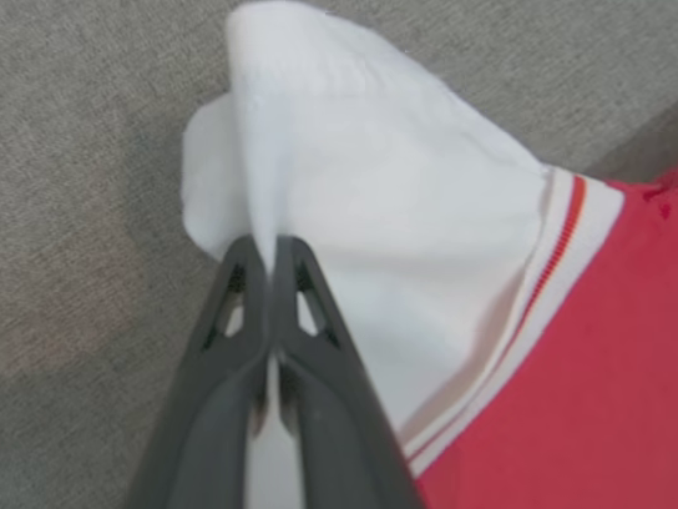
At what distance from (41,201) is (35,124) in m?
0.019

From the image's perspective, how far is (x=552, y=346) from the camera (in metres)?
0.171

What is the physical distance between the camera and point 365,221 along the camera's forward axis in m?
0.126

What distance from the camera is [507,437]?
16.9cm

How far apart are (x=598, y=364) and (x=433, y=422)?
0.191ft

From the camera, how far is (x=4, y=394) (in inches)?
5.36

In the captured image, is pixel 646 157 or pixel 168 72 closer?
pixel 168 72

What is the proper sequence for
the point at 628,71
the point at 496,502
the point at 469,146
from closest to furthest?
the point at 469,146, the point at 496,502, the point at 628,71

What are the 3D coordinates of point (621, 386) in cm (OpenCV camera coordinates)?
(7.7, 3.6, 17.8)

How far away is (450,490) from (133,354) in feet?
0.284

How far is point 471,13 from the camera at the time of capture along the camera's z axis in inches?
7.05

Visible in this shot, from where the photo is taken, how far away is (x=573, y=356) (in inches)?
6.84

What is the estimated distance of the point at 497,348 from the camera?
5.99 inches

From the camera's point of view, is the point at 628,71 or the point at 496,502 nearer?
the point at 496,502

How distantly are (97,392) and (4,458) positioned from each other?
0.025 metres

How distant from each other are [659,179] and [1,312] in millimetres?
187

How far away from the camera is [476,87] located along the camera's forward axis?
6.99 inches

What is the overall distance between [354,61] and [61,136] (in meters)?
0.074

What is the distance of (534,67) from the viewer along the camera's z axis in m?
0.184

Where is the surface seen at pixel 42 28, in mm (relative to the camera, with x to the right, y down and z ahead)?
(-74, -56, 143)

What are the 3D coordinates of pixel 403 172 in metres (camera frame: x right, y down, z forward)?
(0.013, -0.017, 0.128)

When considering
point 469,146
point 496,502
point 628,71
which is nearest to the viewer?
point 469,146

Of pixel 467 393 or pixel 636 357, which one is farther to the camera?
pixel 636 357
